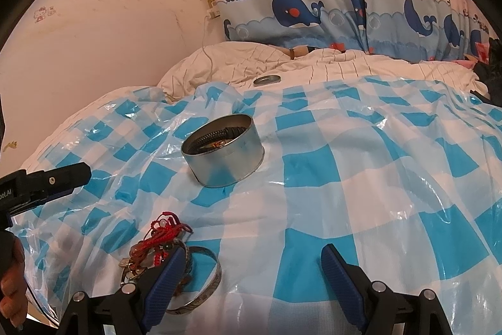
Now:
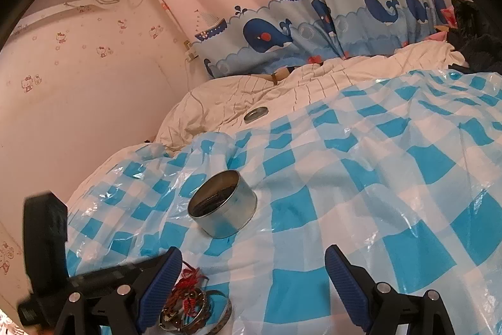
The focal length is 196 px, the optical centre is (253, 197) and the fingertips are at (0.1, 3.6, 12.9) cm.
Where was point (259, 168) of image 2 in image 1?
[270, 122]
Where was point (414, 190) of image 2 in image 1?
[443, 177]
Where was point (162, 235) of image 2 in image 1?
[144, 176]
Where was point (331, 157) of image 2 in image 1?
[360, 122]
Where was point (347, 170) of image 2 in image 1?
[380, 136]
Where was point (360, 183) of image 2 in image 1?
[395, 152]
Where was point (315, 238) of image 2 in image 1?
[337, 202]
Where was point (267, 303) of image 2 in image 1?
[278, 273]
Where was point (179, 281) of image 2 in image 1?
[155, 230]
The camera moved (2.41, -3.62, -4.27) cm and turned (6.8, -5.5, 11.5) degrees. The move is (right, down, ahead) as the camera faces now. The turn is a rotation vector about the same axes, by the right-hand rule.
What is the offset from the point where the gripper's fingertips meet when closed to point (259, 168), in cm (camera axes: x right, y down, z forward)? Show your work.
Same point in image 1: (270, 122)
Lens distortion: too large to triangulate
Depth ≈ 33.5 cm
Right of the camera = (x - centre x) * depth / focal length = (259 - 253) * 33.5 / 196 = 1.0 cm
Down from the camera = (y - centre y) * depth / focal length = (168 - 197) * 33.5 / 196 = -5.0 cm
From the fingertips = (right, down, depth) - fingertips = (1.0, -5.0, 33.5) - (0.1, 3.6, 12.9) = (0.9, -8.6, 20.6) cm
Between the fingers? no
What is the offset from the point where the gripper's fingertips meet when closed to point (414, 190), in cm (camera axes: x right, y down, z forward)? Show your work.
Same point in image 1: (443, 177)
Lens distortion: too large to triangulate
Depth ≈ 15.0 cm
Right of the camera ≈ 16.3 cm
Down from the camera ≈ -0.7 cm
From the fingertips = (right, down, depth) - fingertips = (16.3, -0.7, 15.0) - (0.1, 3.6, 12.9) = (16.2, -4.3, 2.1) cm
Between the fingers? no
